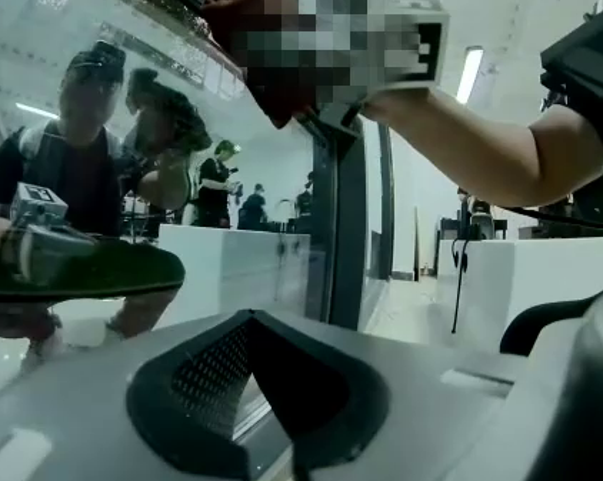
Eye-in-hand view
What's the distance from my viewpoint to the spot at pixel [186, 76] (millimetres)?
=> 257 mm.
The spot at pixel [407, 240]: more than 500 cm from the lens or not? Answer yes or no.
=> No.
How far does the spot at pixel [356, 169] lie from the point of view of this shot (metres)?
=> 0.715 m.
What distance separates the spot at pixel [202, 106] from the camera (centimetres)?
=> 29.7 cm.
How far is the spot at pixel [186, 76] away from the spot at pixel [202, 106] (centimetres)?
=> 5.9 cm.
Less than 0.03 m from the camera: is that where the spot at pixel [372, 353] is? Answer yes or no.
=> No.
